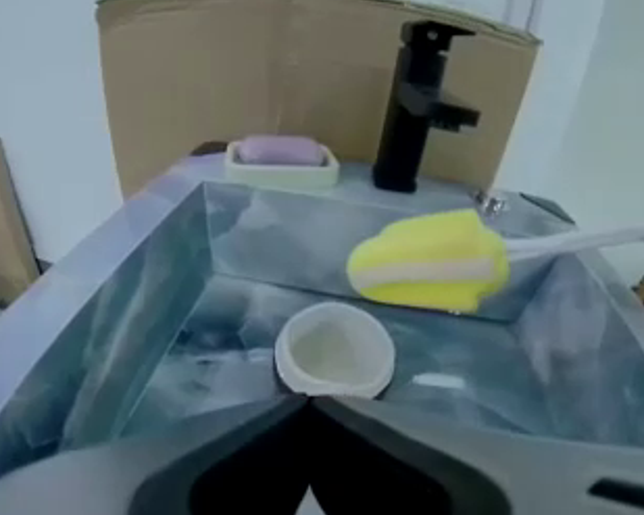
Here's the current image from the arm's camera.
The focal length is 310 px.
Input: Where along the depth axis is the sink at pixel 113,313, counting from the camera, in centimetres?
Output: 19.3
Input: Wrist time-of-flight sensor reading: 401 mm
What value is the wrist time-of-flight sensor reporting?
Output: It is reporting 401 mm.
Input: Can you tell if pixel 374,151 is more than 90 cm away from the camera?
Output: no
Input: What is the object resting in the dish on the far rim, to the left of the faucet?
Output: It appears to be a purple bar of soap.
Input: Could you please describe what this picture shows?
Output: The picture shows a grey-blue marbled sink with a black faucet, a soap dish on its rim, a white cup-like container inside it, and a yellow sponge on a white handle, viewed from above a gripper.
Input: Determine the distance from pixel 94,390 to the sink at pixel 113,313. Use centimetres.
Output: 5.5
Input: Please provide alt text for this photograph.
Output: A gripper faces a marbled basin holding a white container, with a yellow sponge brush at its right.
